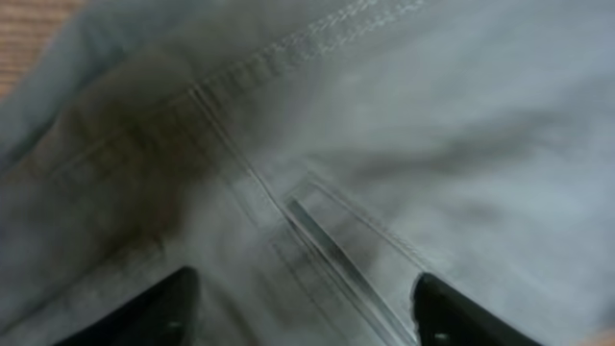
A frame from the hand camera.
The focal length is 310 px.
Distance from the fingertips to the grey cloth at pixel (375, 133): 82 millimetres.
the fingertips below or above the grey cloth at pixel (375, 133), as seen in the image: Below.
